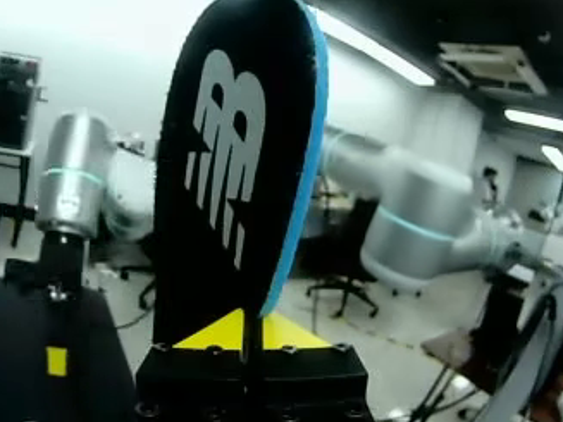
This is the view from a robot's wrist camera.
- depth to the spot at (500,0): 2.67 m.
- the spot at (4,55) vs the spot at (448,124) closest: The spot at (4,55).
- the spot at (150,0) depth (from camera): 2.63 m.
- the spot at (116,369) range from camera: 0.65 m.
